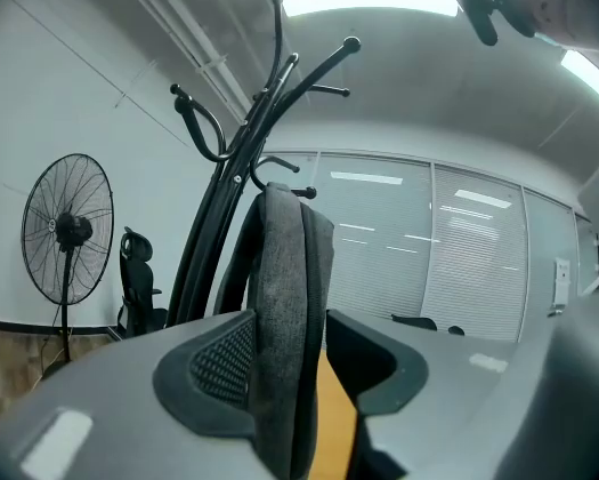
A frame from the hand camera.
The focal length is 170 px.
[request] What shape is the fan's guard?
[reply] Round
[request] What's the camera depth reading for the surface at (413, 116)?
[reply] Somewhere near 138 centimeters.
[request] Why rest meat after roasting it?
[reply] Resting helps the meat keep its juices when it is cut.
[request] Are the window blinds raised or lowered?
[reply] Lowered
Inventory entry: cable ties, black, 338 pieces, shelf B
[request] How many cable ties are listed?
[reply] The inventory lists 338 pieces.
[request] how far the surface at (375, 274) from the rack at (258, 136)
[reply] It comes to 126 centimeters.
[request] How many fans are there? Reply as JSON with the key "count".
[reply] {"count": 1}
